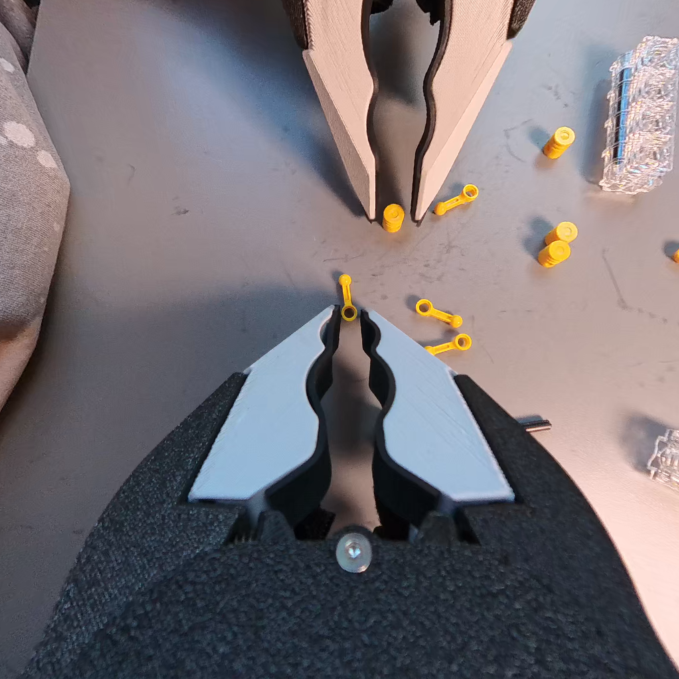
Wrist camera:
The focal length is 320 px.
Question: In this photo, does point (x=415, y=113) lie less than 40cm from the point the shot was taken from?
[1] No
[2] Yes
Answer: 2

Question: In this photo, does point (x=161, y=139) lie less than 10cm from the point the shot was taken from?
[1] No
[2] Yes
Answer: 1

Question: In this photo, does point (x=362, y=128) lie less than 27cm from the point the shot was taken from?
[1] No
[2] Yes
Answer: 2

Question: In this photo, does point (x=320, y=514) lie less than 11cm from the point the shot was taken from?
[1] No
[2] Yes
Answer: 1

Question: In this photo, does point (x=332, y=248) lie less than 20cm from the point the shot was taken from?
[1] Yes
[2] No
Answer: 1

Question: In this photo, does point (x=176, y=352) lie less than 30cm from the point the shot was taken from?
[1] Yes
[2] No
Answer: 1

